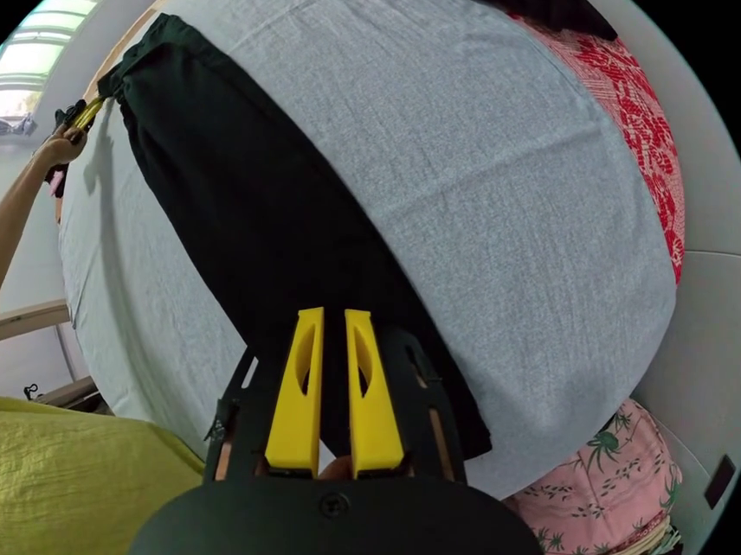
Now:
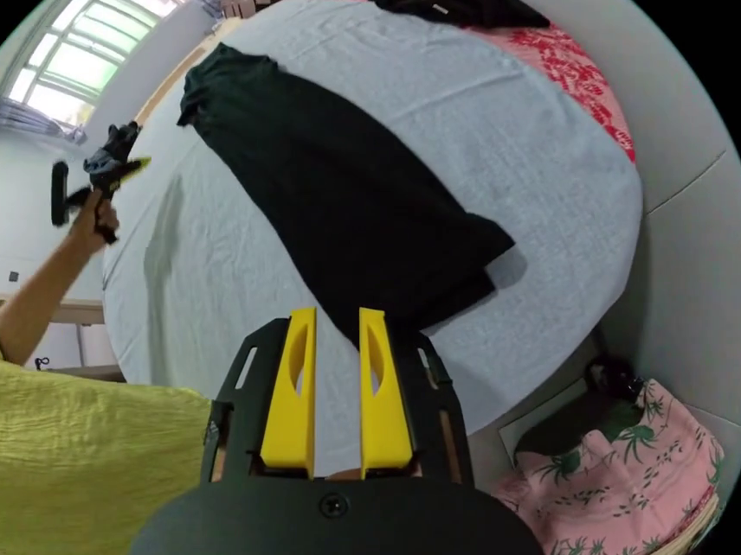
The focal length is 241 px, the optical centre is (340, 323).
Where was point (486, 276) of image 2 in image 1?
[483, 440]
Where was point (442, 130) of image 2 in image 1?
[482, 239]
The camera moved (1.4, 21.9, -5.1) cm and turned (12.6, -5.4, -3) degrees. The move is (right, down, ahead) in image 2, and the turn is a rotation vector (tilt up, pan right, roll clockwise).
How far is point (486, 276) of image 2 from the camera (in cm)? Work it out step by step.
Match in image 1: (483, 440)
Lens distortion: too large to triangulate
Depth by eye: about 21.3 cm
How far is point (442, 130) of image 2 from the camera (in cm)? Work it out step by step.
Match in image 1: (482, 239)
Lens distortion: too large to triangulate
Depth by eye: about 23.2 cm
